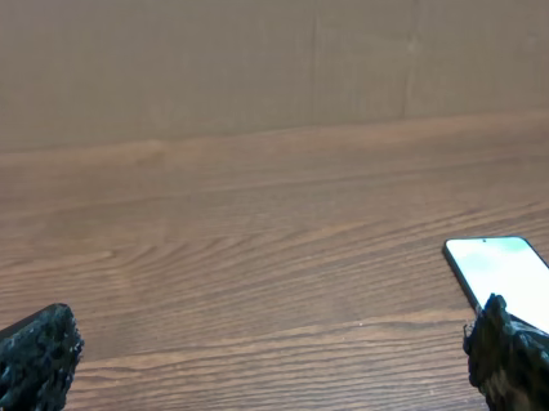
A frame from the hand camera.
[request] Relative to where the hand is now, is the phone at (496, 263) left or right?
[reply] Relative to the end effector, the phone at (496, 263) falls on the right.
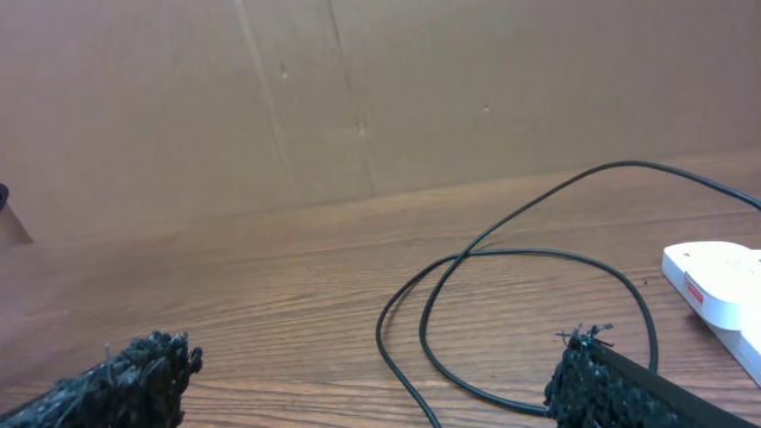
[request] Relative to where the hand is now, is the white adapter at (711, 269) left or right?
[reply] Relative to the end effector, the white adapter at (711, 269) falls on the right.
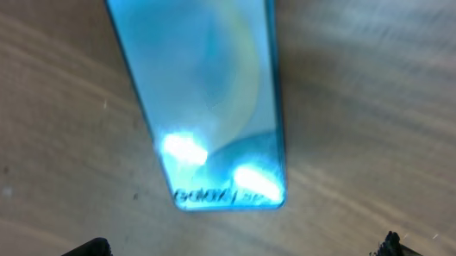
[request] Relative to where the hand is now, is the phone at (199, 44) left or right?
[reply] Relative to the end effector, the phone at (199, 44) falls on the left.
